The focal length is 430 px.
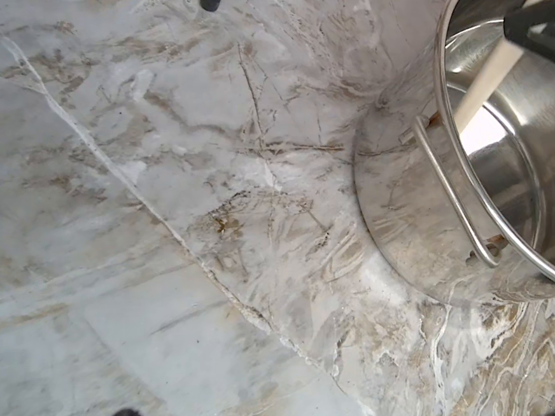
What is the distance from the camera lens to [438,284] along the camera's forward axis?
14.15 inches

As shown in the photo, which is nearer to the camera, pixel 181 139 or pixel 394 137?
pixel 394 137

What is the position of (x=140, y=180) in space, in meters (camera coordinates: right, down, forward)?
(-0.103, -0.021, 0.366)

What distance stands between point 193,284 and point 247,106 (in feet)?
0.51

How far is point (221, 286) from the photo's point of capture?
0.36 metres

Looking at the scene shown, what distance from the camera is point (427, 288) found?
0.38 m

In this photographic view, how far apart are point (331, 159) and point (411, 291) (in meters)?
0.14

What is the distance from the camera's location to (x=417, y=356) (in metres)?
0.38

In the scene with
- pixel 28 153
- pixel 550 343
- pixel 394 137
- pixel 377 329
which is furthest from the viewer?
pixel 550 343

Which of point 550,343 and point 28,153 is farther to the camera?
point 550,343

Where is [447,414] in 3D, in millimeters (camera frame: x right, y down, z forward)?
(155, 176, 375)

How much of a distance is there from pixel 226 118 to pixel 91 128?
103mm

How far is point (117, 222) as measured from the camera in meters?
0.35

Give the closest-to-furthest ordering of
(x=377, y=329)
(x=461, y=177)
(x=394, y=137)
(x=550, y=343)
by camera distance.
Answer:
(x=461, y=177)
(x=394, y=137)
(x=377, y=329)
(x=550, y=343)

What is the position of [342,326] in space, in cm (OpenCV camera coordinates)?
(5.9, 9.7, 37.4)

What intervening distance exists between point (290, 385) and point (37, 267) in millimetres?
198

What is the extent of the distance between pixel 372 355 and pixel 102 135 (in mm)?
279

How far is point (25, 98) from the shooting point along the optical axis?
363mm

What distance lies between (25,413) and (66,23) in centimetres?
27.2

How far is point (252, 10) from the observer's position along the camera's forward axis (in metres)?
0.43

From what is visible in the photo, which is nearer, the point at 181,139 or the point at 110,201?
the point at 110,201

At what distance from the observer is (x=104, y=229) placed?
351 mm

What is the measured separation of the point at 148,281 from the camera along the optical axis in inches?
13.75
